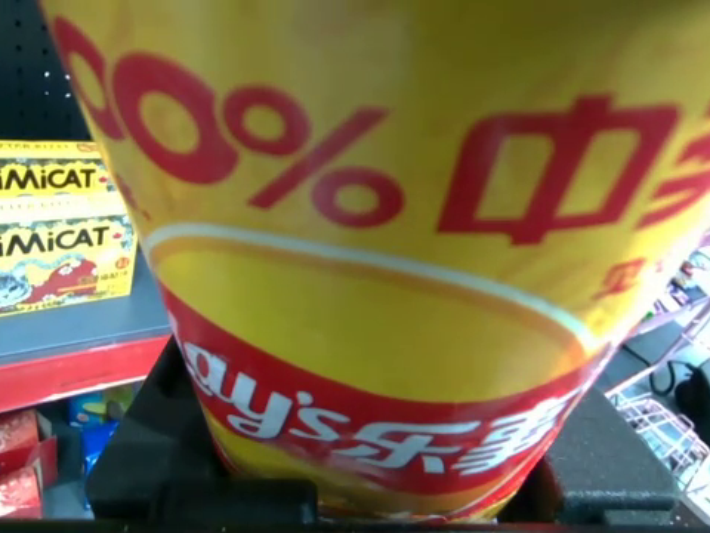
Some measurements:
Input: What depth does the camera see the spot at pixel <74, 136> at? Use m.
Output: The depth is 0.56 metres.
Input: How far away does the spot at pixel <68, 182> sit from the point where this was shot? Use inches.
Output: It's 18 inches away.
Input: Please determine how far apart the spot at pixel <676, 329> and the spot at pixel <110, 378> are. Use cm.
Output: approx 179 centimetres
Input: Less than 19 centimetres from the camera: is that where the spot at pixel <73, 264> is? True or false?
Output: False.
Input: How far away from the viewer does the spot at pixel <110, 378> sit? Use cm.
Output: It's 43 centimetres away.
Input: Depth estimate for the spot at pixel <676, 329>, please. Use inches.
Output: The depth is 66 inches.
